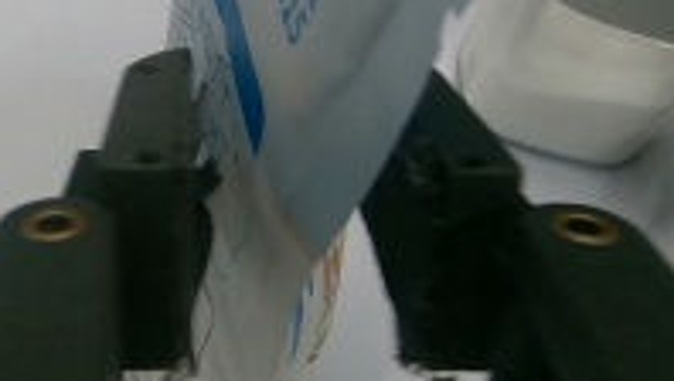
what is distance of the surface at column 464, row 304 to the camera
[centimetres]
8.9cm
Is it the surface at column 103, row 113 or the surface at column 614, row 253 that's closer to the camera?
the surface at column 614, row 253
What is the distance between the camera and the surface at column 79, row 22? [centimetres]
28.0cm
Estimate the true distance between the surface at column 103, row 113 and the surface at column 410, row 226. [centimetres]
19.4cm
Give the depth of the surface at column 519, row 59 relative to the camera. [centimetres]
27.9cm
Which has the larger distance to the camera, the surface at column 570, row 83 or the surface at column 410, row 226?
the surface at column 570, row 83
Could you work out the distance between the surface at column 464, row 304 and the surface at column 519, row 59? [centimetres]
20.6cm
